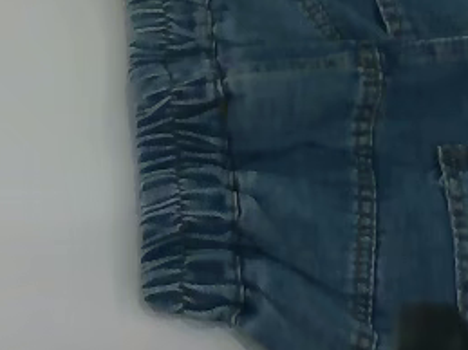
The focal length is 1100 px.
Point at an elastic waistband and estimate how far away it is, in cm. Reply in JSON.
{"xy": [190, 275], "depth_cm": 46.3}
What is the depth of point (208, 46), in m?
0.535
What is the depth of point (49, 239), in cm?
48.7
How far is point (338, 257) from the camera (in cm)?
47.9
